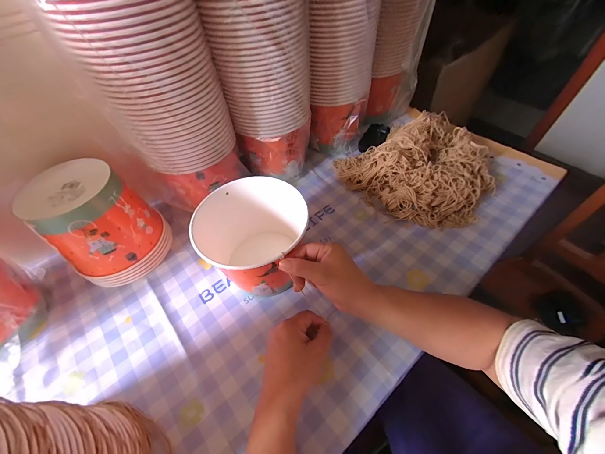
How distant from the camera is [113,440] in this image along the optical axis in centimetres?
27.4

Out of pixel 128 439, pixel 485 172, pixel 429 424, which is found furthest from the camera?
pixel 485 172

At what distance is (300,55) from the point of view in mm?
411

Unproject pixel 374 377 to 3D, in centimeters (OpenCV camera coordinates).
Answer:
(9.8, 20.5, 34.7)

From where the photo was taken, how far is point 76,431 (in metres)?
0.241

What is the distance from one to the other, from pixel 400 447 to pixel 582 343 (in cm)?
35.7

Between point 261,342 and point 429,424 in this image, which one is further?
point 429,424

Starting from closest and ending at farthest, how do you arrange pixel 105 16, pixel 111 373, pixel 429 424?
pixel 105 16, pixel 111 373, pixel 429 424

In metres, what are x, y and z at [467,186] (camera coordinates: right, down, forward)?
(0.310, -0.077, 0.477)

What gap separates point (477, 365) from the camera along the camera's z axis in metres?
0.327

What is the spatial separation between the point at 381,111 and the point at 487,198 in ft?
1.095

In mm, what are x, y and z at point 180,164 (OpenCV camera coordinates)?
(-198, -100, 412)

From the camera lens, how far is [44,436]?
212mm

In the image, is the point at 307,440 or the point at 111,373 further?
the point at 111,373

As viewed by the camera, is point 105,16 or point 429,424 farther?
point 429,424

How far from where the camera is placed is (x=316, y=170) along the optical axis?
0.619 metres

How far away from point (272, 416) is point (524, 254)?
3.002 ft

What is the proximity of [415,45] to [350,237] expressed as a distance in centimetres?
46.5

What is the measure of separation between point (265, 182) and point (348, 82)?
0.922 ft

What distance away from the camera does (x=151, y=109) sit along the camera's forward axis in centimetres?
33.8

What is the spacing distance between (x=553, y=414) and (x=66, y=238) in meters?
0.616

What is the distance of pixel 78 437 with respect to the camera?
23.9cm

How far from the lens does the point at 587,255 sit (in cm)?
69.6
